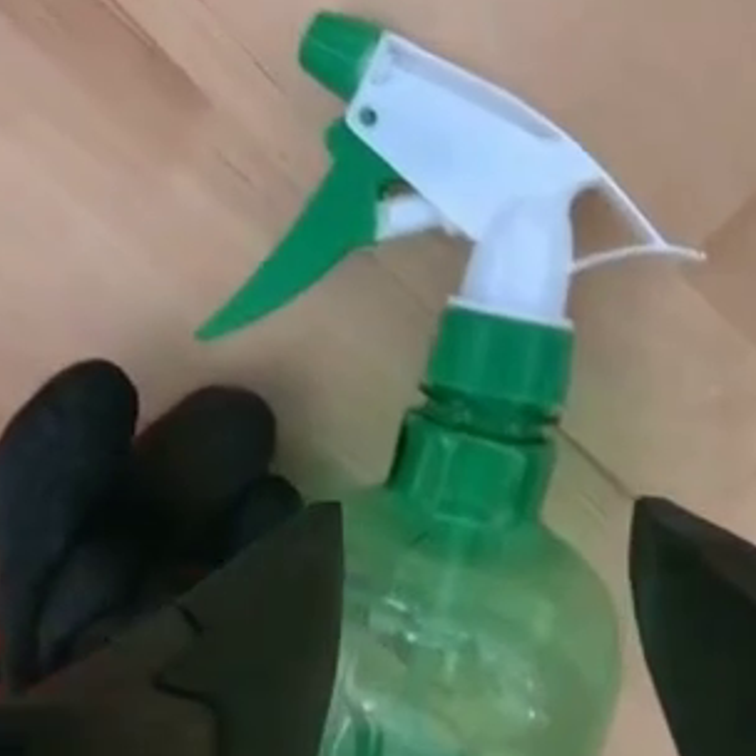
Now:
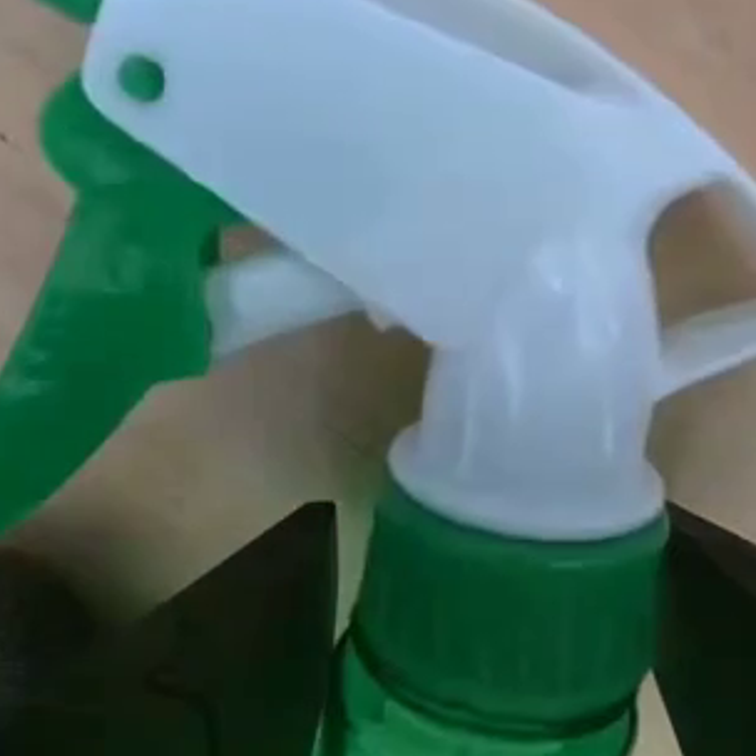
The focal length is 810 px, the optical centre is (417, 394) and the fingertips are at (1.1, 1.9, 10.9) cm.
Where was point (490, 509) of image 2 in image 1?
[489, 309]
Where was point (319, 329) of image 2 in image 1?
[423, 241]
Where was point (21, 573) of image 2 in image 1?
[244, 393]
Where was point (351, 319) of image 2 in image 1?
[438, 232]
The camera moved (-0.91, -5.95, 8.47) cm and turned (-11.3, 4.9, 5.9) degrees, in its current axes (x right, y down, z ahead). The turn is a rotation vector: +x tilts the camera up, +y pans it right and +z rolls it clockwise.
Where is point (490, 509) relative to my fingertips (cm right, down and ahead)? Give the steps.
Match in image 1: (489, 309)
Lens distortion: small
Corrected for the turn = (489, 309) rotated by (11.3, -4.9, -5.9) degrees = (403, 139)
Shift in y = 139 − 509 = -370 px
Pixels from centre = 139 − 394 = -255 px
Depth = (focal length × move down − pixels from centre × move ahead) ÷ shift = (810 × (-5.95) − (-255) × 8.47) ÷ (-370) = (-4819.5 − (-2159.85)) ÷ (-370) = -2659.65 ÷ (-370) = 7.2 cm
Right of the camera = (x − centre x) × depth ÷ focal length = (490 − 417) × 7.2 ÷ 810 = 0.6 cm
Down from the camera = (y − centre y) × depth ÷ focal length = (509 − 394) × 7.2 ÷ 810 = 1.0 cm
From the fingertips = (right, down, depth) − fingertips = (0.6, 1.0, 7.2) − (1.1, 1.9, 10.9) = (-0.5, -0.9, -3.7) cm
Between the fingers? no
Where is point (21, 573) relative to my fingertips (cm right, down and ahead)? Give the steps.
Match in image 1: (244, 393)
Lens distortion: small
Corrected for the turn = (244, 393) rotated by (11.3, -4.9, -5.9) degrees = (159, 252)
Shift in y = 252 − 573 = -321 px
Pixels from centre = 252 − 394 = -142 px
Depth = (focal length × move down − pixels from centre × move ahead) ÷ shift = (810 × (-5.95) − (-142) × 8.47) ÷ (-321) = (-4819.5 − (-1202.74)) ÷ (-321) = -3616.76 ÷ (-321) = 11.3 cm
Right of the camera = (x − centre x) × depth ÷ focal length = (21 − 417) × 11.3 ÷ 810 = -5.5 cm
Down from the camera = (y − centre y) × depth ÷ focal length = (573 − 394) × 11.3 ÷ 810 = 2.5 cm
From the fingertips = (right, down, depth) − fingertips = (-5.5, 2.5, 11.3) − (1.1, 1.9, 10.9) = (-6.6, 0.6, 0.4) cm
Between the fingers? no
